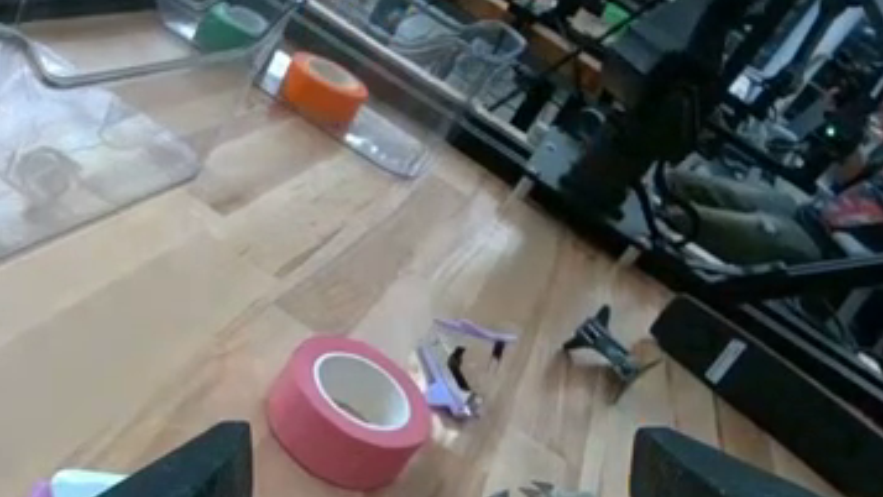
Prompt: Hey, how wide's the pink tape roll near column 349, row 411?
a. 2.8 centimetres b. 6.1 centimetres
Response: b. 6.1 centimetres

